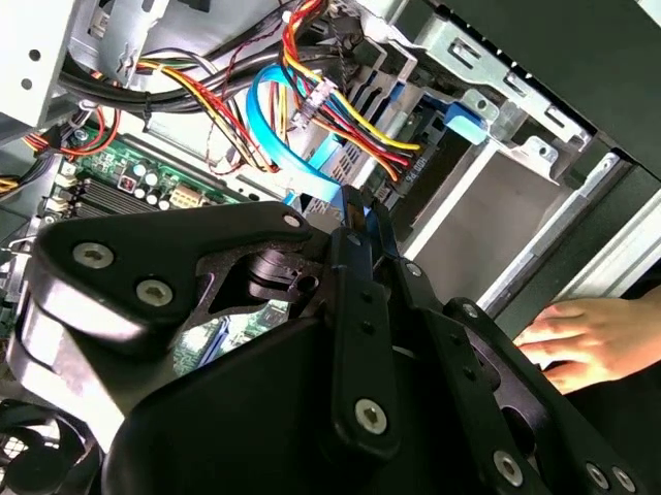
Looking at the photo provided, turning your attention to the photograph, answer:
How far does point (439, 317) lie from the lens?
0.101 m

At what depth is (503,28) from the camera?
0.132 m

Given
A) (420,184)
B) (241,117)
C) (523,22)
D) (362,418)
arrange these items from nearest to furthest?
(362,418) → (523,22) → (420,184) → (241,117)

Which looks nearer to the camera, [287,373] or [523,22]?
[287,373]

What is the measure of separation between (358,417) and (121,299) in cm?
4.2

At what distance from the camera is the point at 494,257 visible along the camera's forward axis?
22.7 centimetres

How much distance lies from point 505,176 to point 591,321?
25.4 centimetres

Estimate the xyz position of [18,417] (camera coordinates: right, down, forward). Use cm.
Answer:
(-24.0, 13.2, 31.1)

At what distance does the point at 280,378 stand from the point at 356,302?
0.084 ft

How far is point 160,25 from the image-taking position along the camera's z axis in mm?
264

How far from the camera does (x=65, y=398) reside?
0.073 meters

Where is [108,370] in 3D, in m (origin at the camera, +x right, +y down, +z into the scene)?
(-0.036, 0.020, 0.066)

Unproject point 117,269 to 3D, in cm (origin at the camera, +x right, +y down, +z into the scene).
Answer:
(-3.6, 0.4, 7.0)

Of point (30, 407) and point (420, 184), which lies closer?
point (420, 184)

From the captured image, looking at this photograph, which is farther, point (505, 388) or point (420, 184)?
point (420, 184)

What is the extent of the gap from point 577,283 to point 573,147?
30.4 centimetres

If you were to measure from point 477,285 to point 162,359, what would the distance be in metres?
0.195

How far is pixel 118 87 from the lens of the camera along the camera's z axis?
22.6 centimetres

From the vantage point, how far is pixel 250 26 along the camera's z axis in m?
0.272

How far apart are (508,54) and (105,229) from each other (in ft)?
0.439

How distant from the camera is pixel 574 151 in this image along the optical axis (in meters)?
0.164

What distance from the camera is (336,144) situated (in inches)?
9.09

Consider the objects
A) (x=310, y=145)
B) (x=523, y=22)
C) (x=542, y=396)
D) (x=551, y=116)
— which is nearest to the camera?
(x=542, y=396)
